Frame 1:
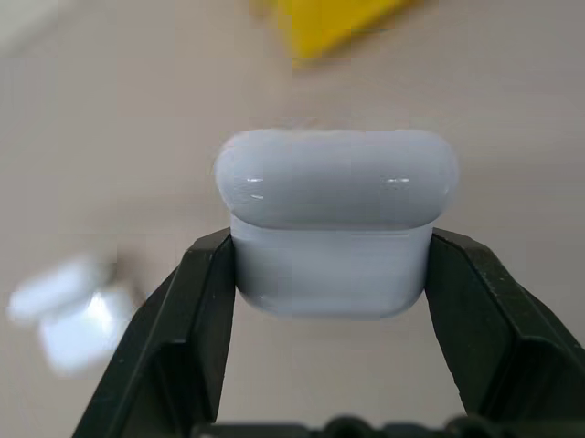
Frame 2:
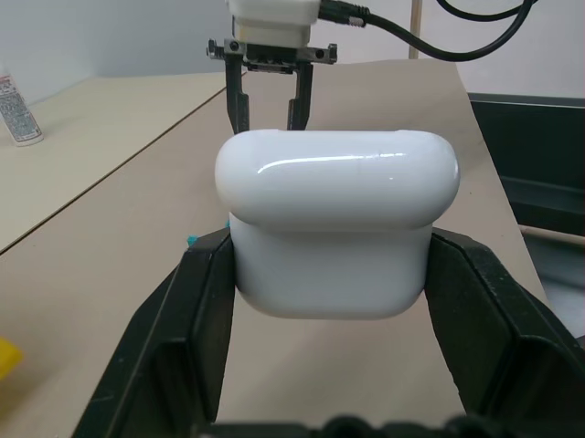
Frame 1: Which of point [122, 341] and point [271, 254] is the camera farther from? It's point [271, 254].
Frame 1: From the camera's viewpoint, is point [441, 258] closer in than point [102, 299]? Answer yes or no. yes
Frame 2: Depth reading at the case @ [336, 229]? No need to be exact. I'd say 0.08m.
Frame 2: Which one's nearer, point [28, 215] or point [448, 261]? point [448, 261]
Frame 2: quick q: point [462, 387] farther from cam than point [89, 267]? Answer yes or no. no
